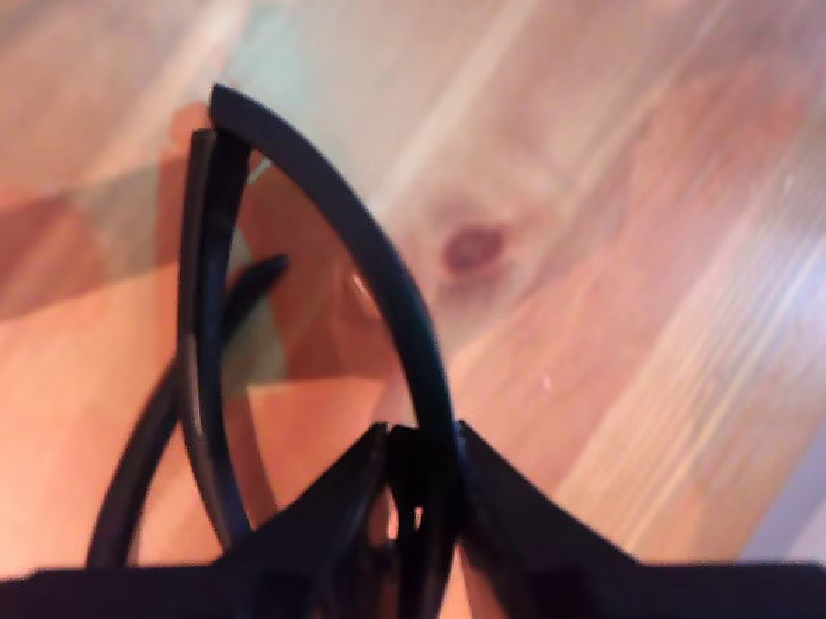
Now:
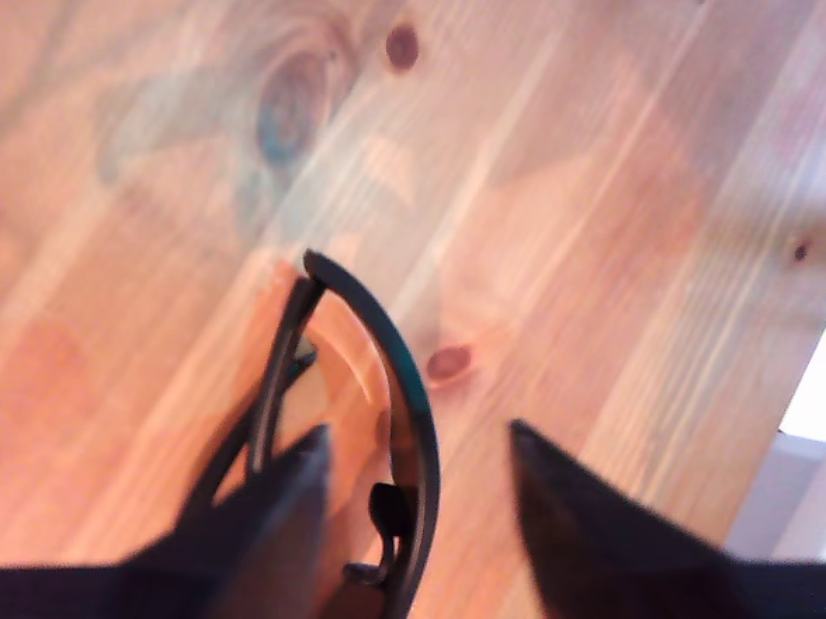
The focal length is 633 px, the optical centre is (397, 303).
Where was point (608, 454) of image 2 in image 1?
[660, 391]
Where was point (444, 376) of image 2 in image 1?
[464, 268]
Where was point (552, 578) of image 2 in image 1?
on the gripper
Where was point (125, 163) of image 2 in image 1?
out of view
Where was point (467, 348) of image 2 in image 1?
[500, 230]
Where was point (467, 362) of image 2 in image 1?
[497, 251]
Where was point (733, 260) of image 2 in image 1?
out of view
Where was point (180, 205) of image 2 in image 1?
out of view
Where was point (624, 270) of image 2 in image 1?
[718, 146]
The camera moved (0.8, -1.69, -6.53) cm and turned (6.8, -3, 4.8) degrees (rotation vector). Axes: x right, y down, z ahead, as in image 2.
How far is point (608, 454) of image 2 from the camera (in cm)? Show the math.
In image 1: (660, 391)
Lens distortion: small
With the camera's turn undone = (660, 391) rotated by (-6.8, 3, -4.8) degrees = (716, 447)
Shift in x = 716 − 608 = 108 px
Pixels from centre = 716 − 397 = 319 px
Depth = (focal length × move right − pixels from centre × move ahead) / shift = (633 × 0.8 − 319 × (-6.53)) / 108 = (506.4 − (-2083.07)) / 108 = 2589.47 / 108 = 24.0 cm
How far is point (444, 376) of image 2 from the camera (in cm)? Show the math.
In image 1: (464, 268)
Lens distortion: small
With the camera's turn undone = (464, 268) rotated by (-6.8, 3, -4.8) degrees = (498, 336)
Shift in x = 498 − 444 = 54 px
Pixels from centre = 498 − 397 = 101 px
Depth = (focal length × move right − pixels from centre × move ahead) / shift = (633 × 0.8 − 101 × (-6.53)) / 54 = (506.4 − (-659.53)) / 54 = 1165.93 / 54 = 21.6 cm
